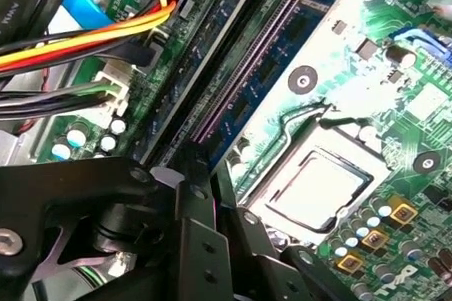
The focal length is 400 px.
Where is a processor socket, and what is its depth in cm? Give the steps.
Location: (326, 173)
Edge pixels: (283, 230), (354, 139)
Span in pixels = sqrt((354 - 283)^2 + (230 - 139)^2) = 115 px
Physical span: about 5.4 cm
Distance from the camera = focal length * physical span / span in pixels = 400 * 5.4 / 115 = 18.8 cm
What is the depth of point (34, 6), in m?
0.10
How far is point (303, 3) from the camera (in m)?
0.13
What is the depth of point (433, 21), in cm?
14.2
